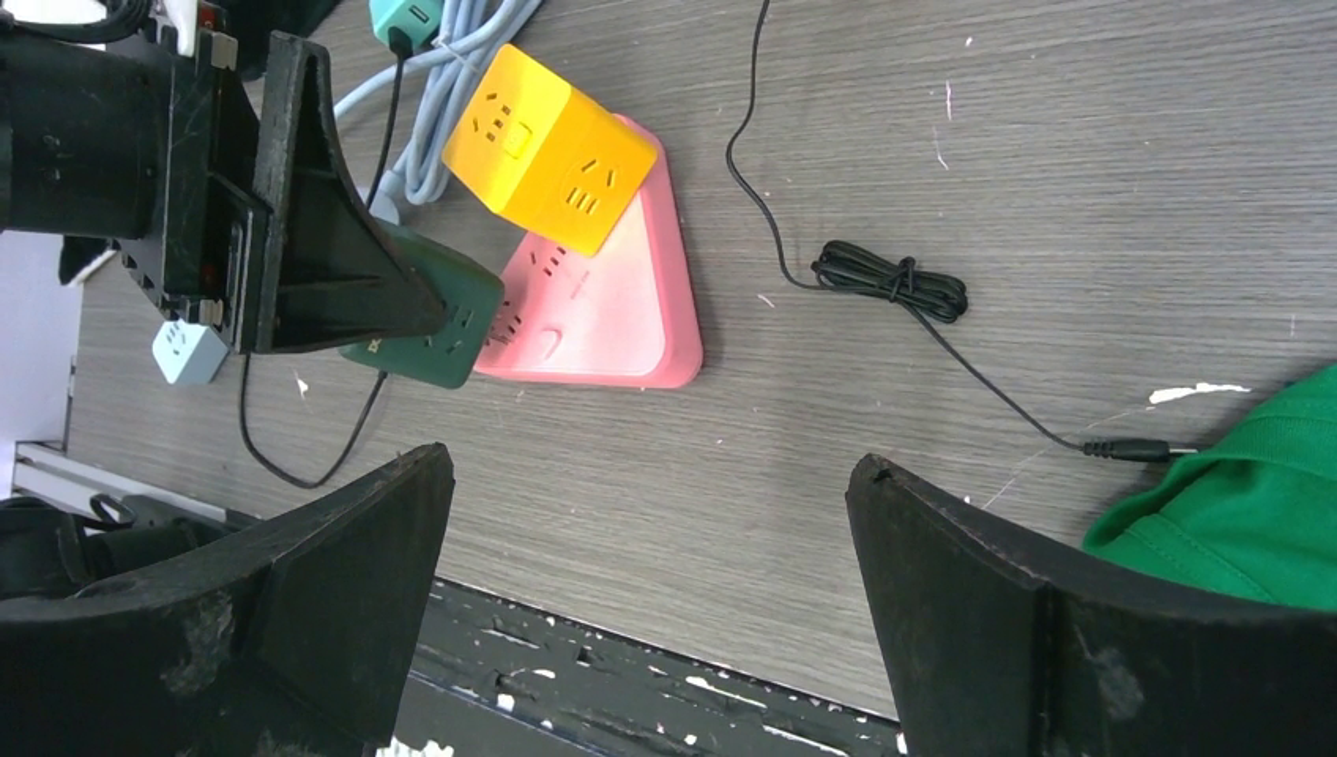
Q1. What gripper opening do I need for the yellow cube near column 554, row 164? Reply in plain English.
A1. A grasp on the yellow cube near column 554, row 164 requires a jaw opening of about 80 millimeters.

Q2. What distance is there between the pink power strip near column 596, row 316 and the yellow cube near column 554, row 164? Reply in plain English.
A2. The yellow cube near column 554, row 164 lies at a distance from the pink power strip near column 596, row 316 of about 71 millimeters.

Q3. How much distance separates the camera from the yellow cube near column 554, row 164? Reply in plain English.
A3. The range from the camera to the yellow cube near column 554, row 164 is 274 millimeters.

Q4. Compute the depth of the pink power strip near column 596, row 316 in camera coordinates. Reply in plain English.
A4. The pink power strip near column 596, row 316 appears at a camera distance of 313 millimeters.

